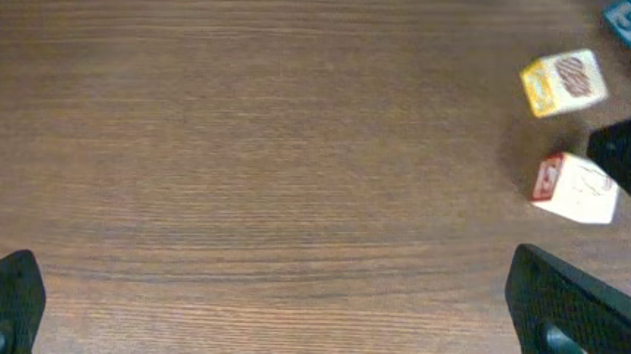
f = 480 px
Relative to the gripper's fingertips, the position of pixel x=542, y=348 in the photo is lower.
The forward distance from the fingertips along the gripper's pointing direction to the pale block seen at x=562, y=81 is 18 centimetres.
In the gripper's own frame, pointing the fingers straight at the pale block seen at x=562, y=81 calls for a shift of 17 centimetres right and 4 centimetres down.
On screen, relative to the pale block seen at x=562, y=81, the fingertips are lower.
